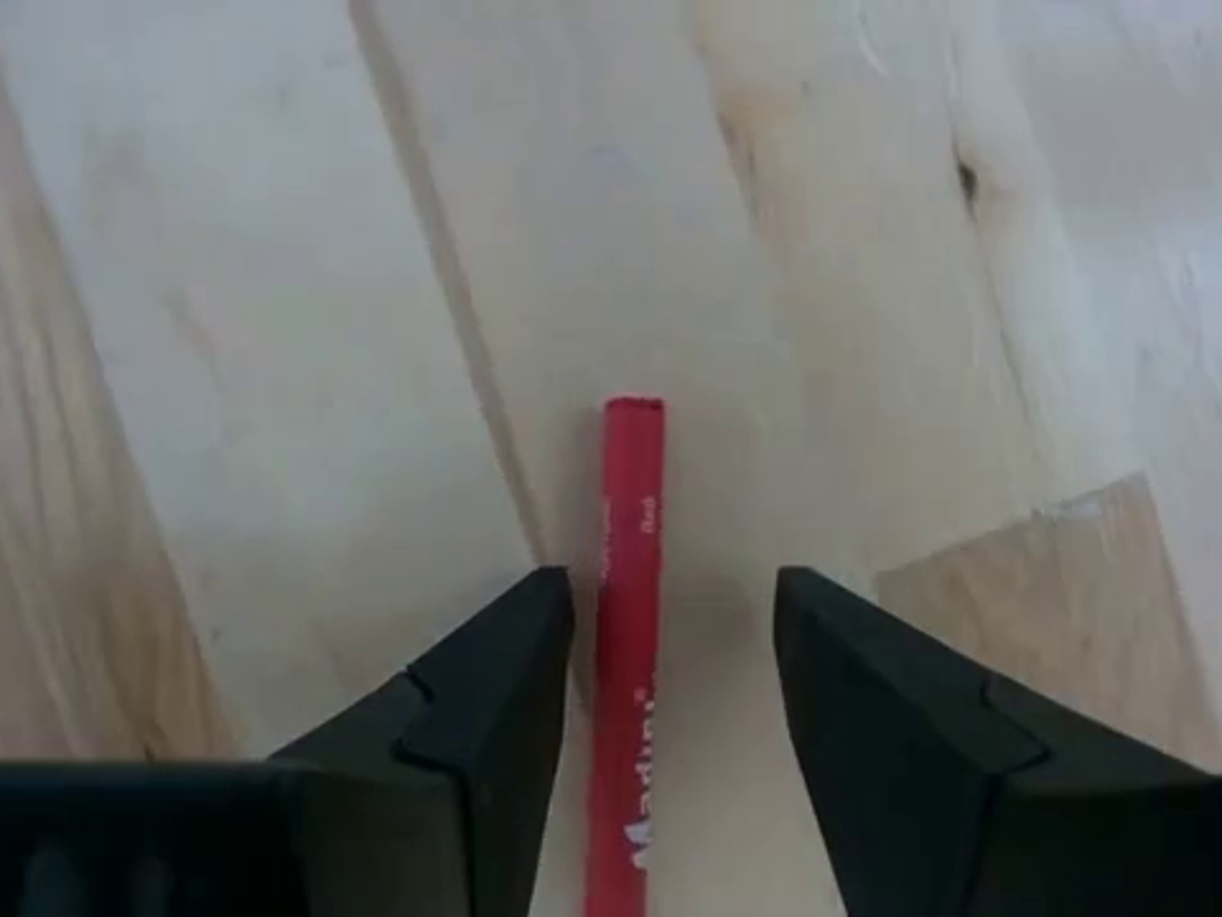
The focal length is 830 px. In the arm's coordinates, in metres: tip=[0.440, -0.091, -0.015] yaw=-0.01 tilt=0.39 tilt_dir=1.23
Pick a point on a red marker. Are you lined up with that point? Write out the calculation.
Red marker: pixel (627, 597)
Spot straight below the gripper: (674, 611)
Offset right in the image ≈ -0.009 m
Offset up in the image ≈ 0.004 m
Image right, in the arm's axes = (cos(yaw), sin(yaw)) = (cos(-0.01), sin(-0.01)) = (1.000, -0.010)
Image up, in the arm's axes = (-sin(yaw), cos(yaw)) = (0.010, 1.000)
Move = offset right · image right + offset up · image up = -0.009 · (1.000, -0.010) + 0.004 · (0.010, 1.000) = (-0.009, 0.004) m
New position = tip + move = (0.440, -0.091) + (-0.009, 0.004) = (0.431, -0.087) m
Distance to move = √((-0.009)² + 0.004²) = 0.010 m
Lined up (within 0.02 m)? 0.010 < 0.02, so yes
